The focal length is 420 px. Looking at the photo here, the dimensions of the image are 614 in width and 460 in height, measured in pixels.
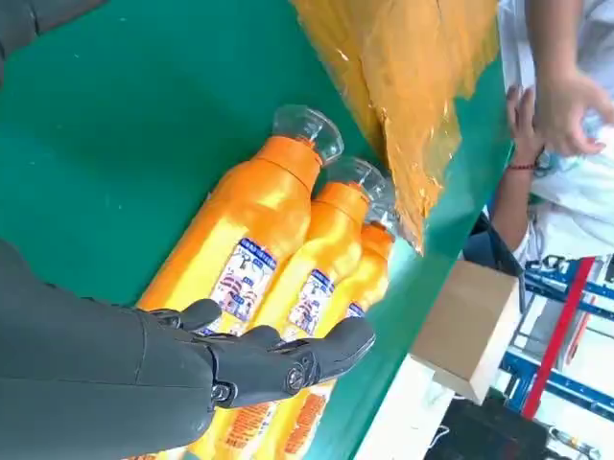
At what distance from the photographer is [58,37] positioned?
0.721 feet

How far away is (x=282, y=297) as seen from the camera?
0.363m

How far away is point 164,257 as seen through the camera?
0.313 meters

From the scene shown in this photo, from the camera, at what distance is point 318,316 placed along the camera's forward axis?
1.302 ft

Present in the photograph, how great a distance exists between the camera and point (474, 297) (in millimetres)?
822

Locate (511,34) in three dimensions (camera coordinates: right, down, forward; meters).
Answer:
(0.339, -0.325, 0.717)

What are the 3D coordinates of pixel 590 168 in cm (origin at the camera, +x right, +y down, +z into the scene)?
(51.6, -11.3, 79.9)

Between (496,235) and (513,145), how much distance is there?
0.630 ft

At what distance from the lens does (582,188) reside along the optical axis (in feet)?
2.698

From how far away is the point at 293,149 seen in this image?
0.339m

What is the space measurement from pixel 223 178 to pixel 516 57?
0.653m

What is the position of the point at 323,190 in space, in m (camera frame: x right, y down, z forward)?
(0.016, -0.040, 0.418)

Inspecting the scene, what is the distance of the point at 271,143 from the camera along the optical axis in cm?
34.2

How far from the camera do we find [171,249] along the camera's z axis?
1.032ft

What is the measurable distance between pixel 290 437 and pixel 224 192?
27.0 cm
